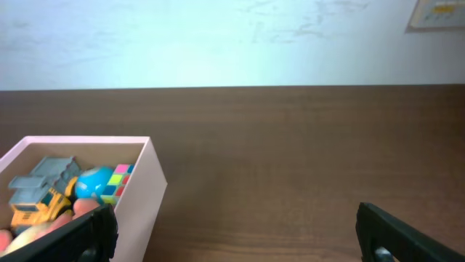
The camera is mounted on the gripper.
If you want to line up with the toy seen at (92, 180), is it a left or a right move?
Left, judging by the image.
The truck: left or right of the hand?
Looks like left.
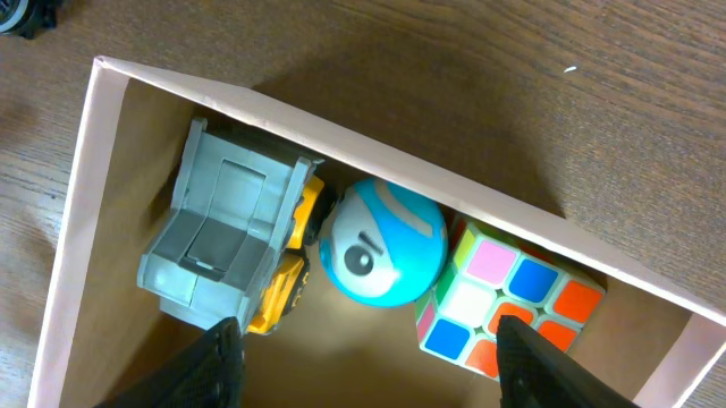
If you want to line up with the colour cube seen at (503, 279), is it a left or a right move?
Right, judging by the image.
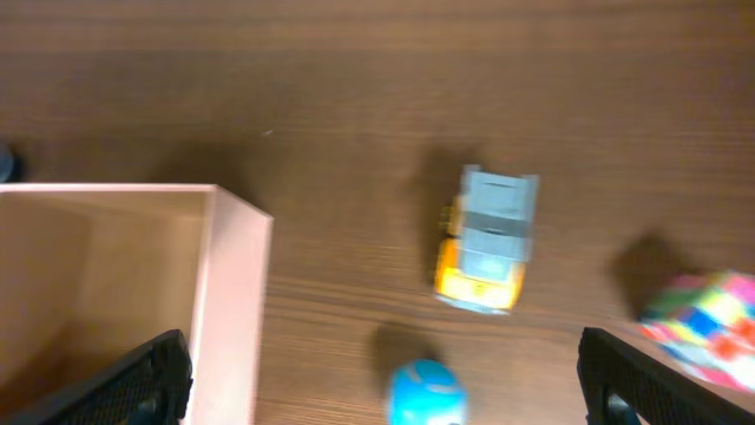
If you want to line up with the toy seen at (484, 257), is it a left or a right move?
Right, judging by the image.
